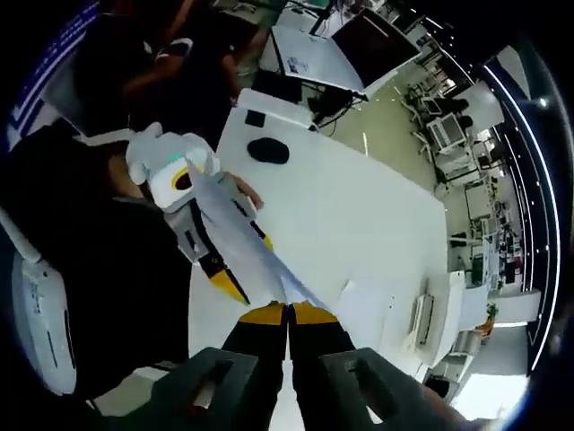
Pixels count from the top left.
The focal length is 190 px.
distance the desk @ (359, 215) to the loose sheet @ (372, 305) = 28.0 centimetres.
farther from lens, the desk or the dark mouse = The desk.
camera-to-loose sheet distance = 48.9 centimetres.
the dark mouse tip-to-tip length = 10.2 centimetres.
